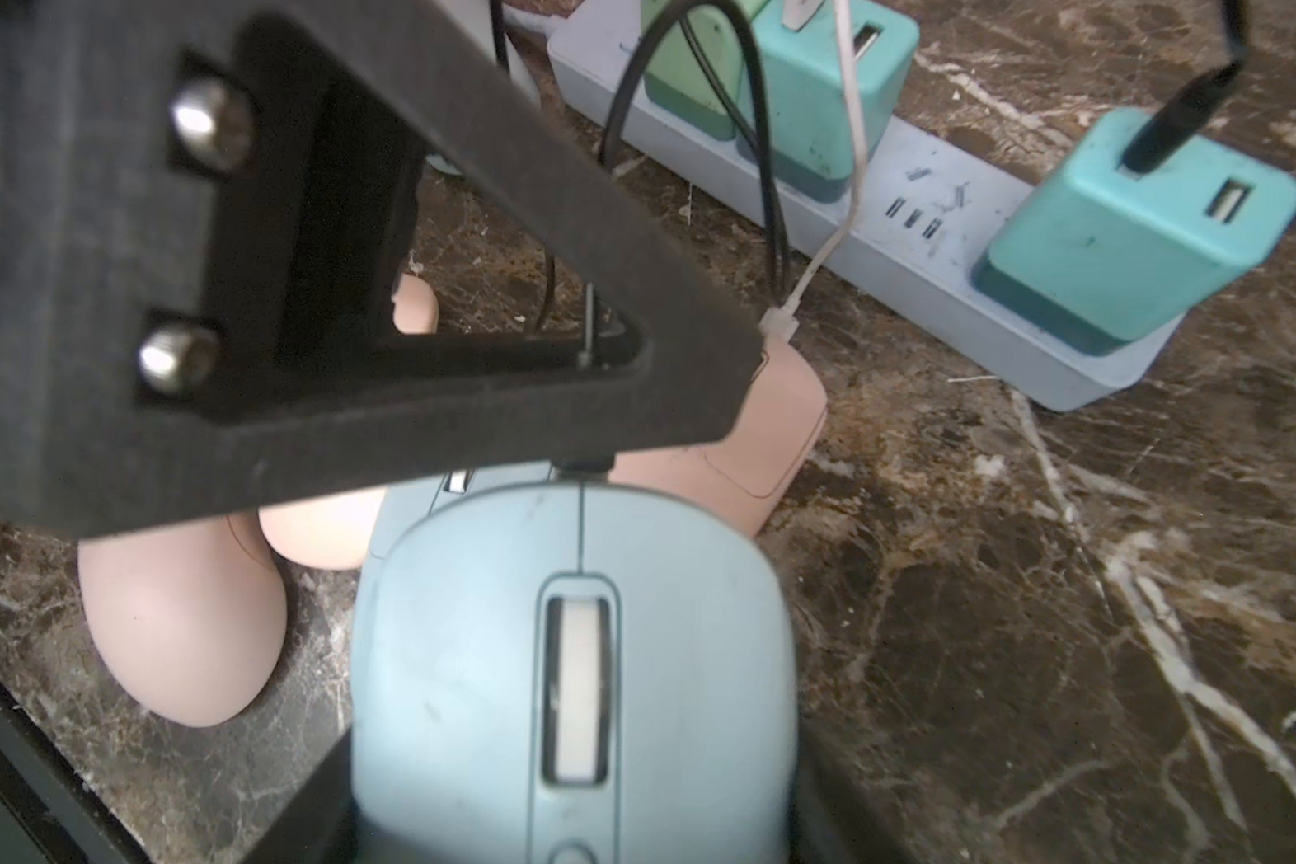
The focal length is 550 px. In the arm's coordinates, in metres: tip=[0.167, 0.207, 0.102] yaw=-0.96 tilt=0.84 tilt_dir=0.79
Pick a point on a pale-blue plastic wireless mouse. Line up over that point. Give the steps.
Pale-blue plastic wireless mouse: pixel (570, 683)
Where the gripper would land: (575, 721)
Error right in the image ≈ 0.006 m
Error up in the image ≈ 0.008 m
Image right, in the arm's axes = (cos(yaw), sin(yaw)) = (cos(-0.96), sin(-0.96)) = (0.574, -0.819)
Image up, in the arm's axes = (-sin(yaw), cos(yaw)) = (0.819, 0.574)
Move = error right * image right + error up * image up = 0.006 * (0.574, -0.819) + 0.008 * (0.819, 0.574) = (0.010, 0.000) m
New position = tip + move = (0.167, 0.207) + (0.010, 0.000) = (0.177, 0.207) m
Length of the move = sqrt(0.010^2 + 0.000^2) = 0.010 m
Lined up before moving (within 0.02 m)? 0.010 < 0.02, so yes
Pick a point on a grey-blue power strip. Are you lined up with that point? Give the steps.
Grey-blue power strip: pixel (924, 194)
Where the gripper would land: (575, 721)
Error right in the image ≈ 0.103 m
Error up in the image ≈ 0.138 m
Image right, in the arm's axes = (cos(yaw), sin(yaw)) = (cos(-0.96), sin(-0.96)) = (0.574, -0.819)
Image up, in the arm's axes = (-sin(yaw), cos(yaw)) = (0.819, 0.574)
Move = error right * image right + error up * image up = 0.103 * (0.574, -0.819) + 0.138 * (0.819, 0.574) = (0.172, -0.005) m
New position = tip + move = (0.167, 0.207) + (0.172, -0.005) = (0.339, 0.202) m
Length of the move = sqrt(0.172^2 + (-0.005)^2) = 0.172 m
Lined up (within 0.02 m)? 0.172 >= 0.02, so no
